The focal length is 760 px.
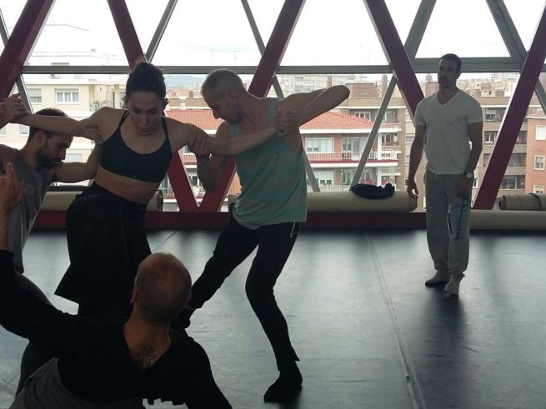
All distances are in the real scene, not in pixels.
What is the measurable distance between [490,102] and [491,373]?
6232 millimetres

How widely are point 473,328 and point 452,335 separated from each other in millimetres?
203

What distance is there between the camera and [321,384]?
375 cm

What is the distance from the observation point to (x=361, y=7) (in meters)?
9.29

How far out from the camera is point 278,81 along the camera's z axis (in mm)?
9423

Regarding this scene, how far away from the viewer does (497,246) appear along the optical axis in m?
7.46

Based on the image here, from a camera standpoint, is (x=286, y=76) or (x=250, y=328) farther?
(x=286, y=76)

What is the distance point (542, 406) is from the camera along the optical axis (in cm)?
343

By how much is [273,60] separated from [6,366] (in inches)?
220

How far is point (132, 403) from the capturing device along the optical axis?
7.17ft

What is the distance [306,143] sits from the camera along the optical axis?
32.3ft

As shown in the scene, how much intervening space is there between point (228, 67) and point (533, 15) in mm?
3764

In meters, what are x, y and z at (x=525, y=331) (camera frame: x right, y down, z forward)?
(1.53, 0.77, 4.56)

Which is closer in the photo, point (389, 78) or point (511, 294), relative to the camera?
point (511, 294)

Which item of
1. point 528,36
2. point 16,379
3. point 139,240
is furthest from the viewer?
point 528,36

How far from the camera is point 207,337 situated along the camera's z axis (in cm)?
452

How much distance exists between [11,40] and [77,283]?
6.69m

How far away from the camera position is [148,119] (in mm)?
3129

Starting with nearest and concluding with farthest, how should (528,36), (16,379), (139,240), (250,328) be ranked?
1. (139,240)
2. (16,379)
3. (250,328)
4. (528,36)

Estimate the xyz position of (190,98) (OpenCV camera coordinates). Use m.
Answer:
(-1.08, -1.38, 9.95)

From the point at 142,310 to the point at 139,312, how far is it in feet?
0.09

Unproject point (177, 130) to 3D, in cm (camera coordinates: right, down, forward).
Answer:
(-42, -33, 336)

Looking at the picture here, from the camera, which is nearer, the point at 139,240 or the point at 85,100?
the point at 139,240
